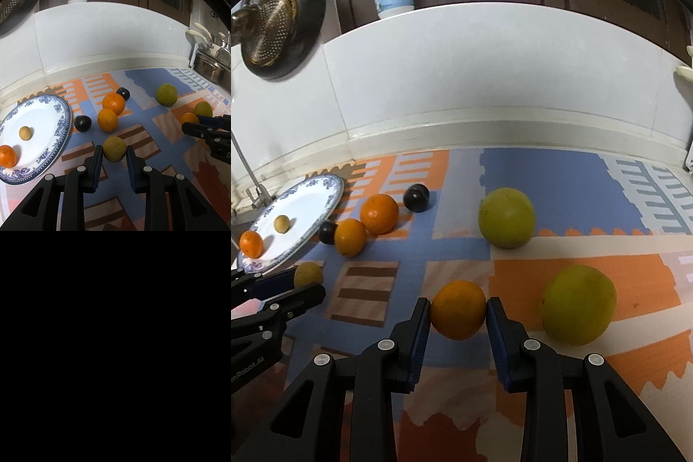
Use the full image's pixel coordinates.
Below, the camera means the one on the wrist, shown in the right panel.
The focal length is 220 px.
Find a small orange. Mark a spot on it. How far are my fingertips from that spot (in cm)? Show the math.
Where the fingertips would meet: at (460, 305), depth ≈ 12.9 cm
Small orange: at (458, 308), depth ≈ 10.7 cm
Ahead = object depth - fingertip depth = 10.7 - 12.9 = -2.2 cm
Right of the fingertips ≈ -0.1 cm
Down from the fingertips ≈ -0.4 cm
Straight-line distance = √(ahead² + right² + down²) = √((-2.2)² + (-0.1)² + (-0.4)²) = 2.2 cm
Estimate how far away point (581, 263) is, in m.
0.164
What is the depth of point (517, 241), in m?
0.168
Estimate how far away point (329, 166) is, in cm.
36.3
